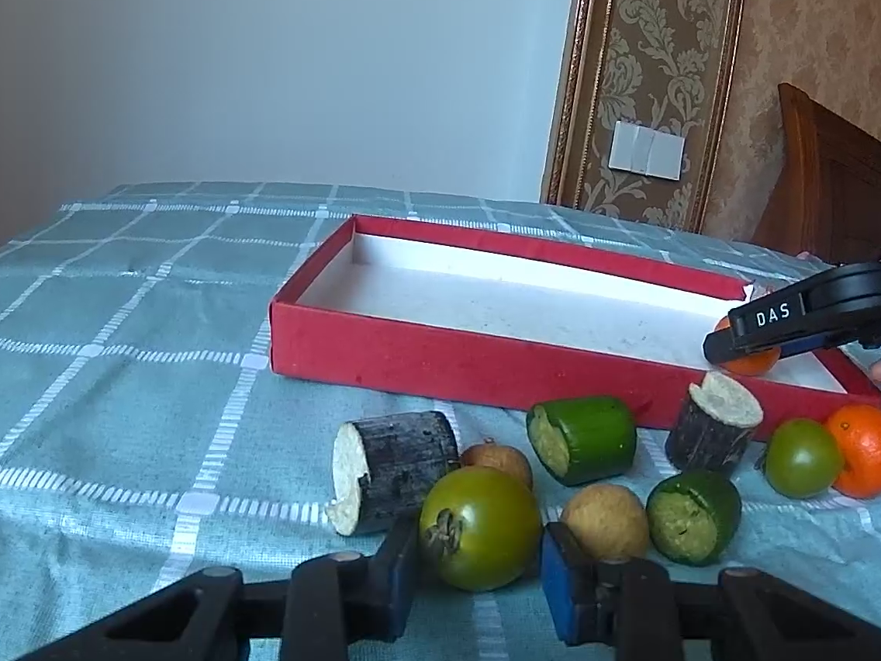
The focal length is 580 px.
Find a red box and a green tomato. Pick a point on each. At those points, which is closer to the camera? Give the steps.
Red box: pixel (416, 278), depth: about 38.5 cm
Green tomato: pixel (481, 523), depth: about 14.1 cm
Depths: 14.1 < 38.5
Closer to the camera: green tomato
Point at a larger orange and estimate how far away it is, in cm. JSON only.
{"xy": [868, 435], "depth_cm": 21.6}
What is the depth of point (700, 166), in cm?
105.6
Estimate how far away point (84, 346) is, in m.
0.244
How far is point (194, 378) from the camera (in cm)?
23.8
